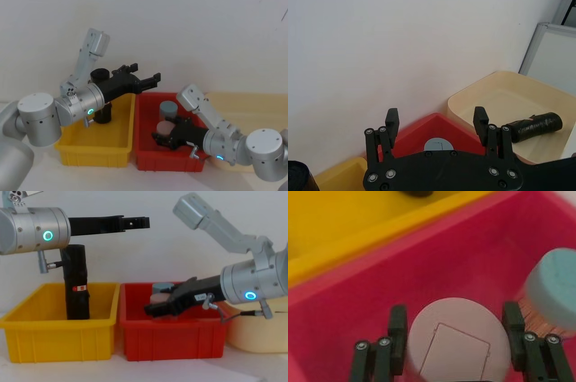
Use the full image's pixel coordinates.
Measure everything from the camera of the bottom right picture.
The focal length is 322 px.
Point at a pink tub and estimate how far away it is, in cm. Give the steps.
Location: (452, 347)
Edges: (407, 340), (507, 340)
Size in pixels = 507 − 407 = 100 px
Physical size ≈ 4.8 cm
Distance = focal length × physical size ÷ size in pixels = 322 × 4.8 ÷ 100 = 15.5 cm
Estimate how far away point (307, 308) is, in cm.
16.6
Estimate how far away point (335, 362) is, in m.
0.20
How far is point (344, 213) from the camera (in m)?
0.28
